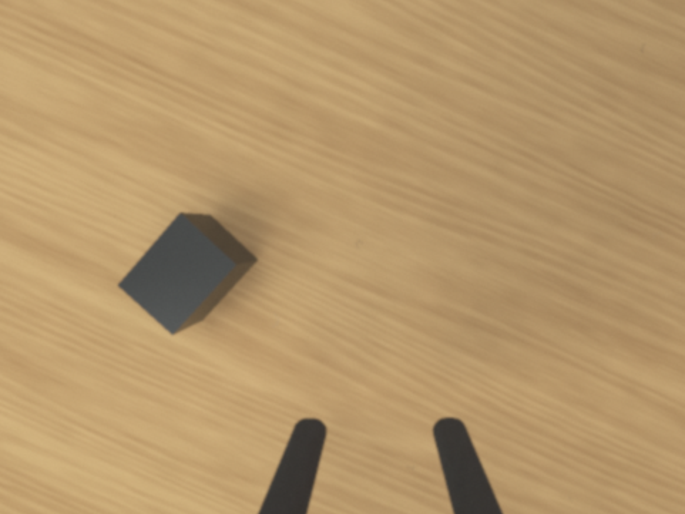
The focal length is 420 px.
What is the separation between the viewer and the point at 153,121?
0.18 metres

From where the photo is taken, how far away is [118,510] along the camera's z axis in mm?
192

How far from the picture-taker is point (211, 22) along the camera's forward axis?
17.2cm

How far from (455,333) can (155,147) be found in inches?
5.61

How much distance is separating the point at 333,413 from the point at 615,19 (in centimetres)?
18.8

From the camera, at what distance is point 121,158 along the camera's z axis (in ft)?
0.59

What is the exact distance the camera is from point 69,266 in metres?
0.19

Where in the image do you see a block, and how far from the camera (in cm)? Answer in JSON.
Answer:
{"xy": [187, 271], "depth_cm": 15.4}

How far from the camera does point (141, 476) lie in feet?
0.62

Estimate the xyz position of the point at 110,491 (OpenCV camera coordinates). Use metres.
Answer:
(-0.105, 0.108, 0.192)

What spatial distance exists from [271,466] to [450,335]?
0.10 meters

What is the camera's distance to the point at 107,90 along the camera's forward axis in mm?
179

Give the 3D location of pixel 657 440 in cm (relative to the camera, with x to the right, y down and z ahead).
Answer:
(13.2, 7.7, 16.0)

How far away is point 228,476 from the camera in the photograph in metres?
0.18
